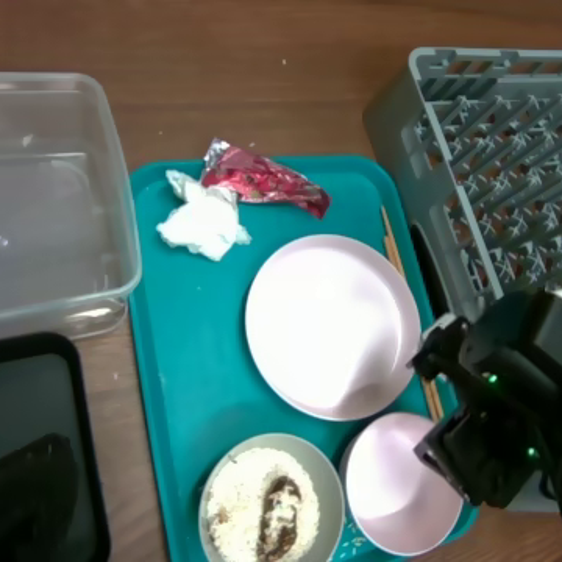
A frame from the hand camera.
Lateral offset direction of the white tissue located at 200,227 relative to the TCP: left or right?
Measured against the claw, the white tissue located at 200,227 lies left.
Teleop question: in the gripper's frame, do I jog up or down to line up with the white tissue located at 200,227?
In gripper coordinates, pointing straight at the white tissue located at 200,227 requires the gripper to move down.
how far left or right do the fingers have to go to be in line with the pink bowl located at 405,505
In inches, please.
The lateral move that lines the hand up with the pink bowl located at 405,505 is 3.1 in to the right.
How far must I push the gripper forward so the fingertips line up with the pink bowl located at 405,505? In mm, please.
Only counting the approach direction, the pink bowl located at 405,505 is forward of the fingertip plane by 264 mm.
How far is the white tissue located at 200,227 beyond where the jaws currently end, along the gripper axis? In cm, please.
Ignoring sideways offset, the white tissue located at 200,227 is ahead of the fingertips along the approach axis by 37.6 cm.
